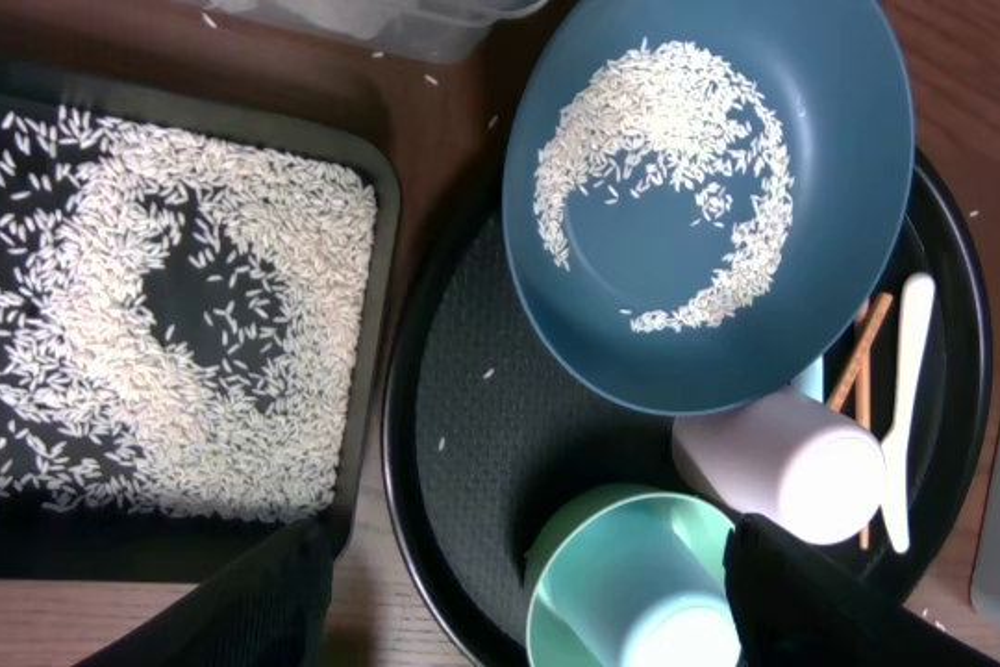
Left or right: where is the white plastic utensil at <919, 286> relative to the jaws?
right

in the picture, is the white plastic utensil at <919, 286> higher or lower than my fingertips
higher

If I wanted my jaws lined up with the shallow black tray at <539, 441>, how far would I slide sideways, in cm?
0.4 cm right

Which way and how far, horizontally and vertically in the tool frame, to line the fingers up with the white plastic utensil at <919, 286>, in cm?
22.7 cm right, 5.6 cm down

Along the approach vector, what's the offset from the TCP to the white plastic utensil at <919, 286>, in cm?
about 25.6 cm

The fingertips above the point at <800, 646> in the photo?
yes

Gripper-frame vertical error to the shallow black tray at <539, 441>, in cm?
11.1 cm down

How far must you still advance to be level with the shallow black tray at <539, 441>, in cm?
about 18.0 cm

